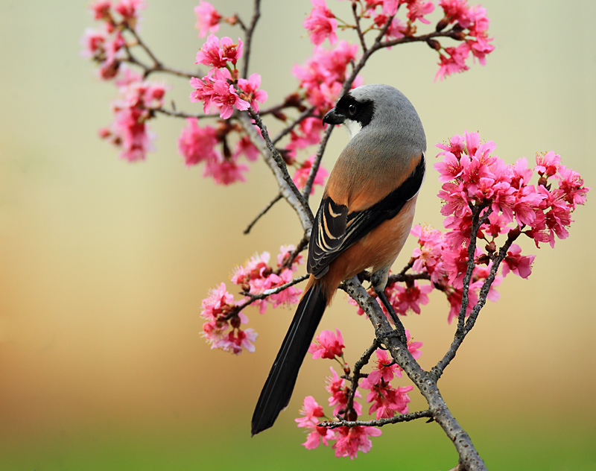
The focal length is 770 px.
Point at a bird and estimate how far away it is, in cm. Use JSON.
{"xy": [352, 221], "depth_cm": 52.5}
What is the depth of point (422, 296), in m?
0.554
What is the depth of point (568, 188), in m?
0.459
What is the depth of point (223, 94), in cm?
48.4
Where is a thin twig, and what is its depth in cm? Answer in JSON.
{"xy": [477, 308], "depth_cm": 42.3}
